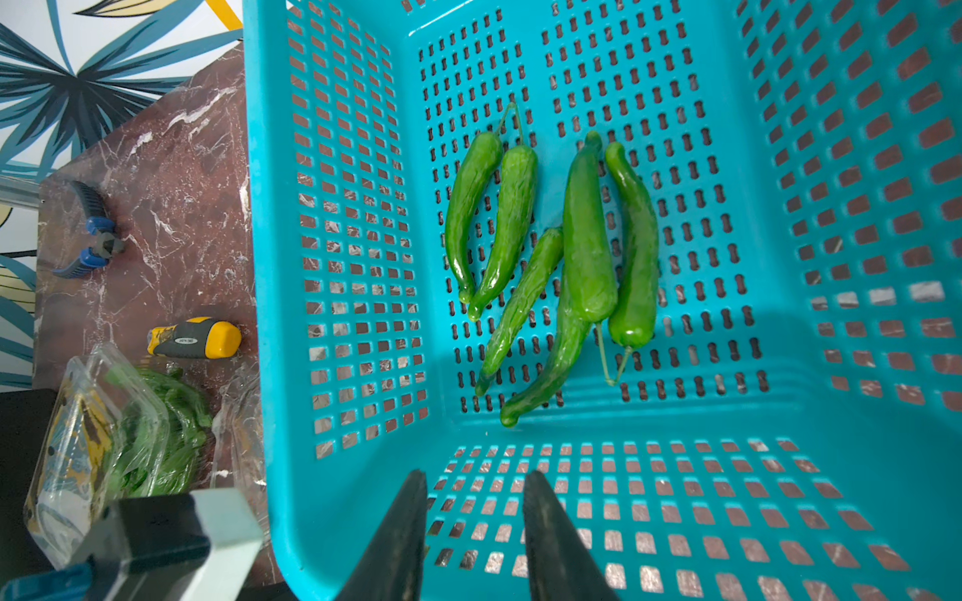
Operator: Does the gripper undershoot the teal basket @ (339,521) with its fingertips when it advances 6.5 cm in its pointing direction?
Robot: no
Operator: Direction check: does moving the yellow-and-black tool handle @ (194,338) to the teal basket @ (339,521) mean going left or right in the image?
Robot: right
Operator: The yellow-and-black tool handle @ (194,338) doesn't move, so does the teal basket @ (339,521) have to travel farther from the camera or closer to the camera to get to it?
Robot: farther
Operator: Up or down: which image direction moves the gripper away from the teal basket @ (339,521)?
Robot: up
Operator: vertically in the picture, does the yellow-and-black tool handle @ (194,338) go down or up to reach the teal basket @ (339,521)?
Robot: down
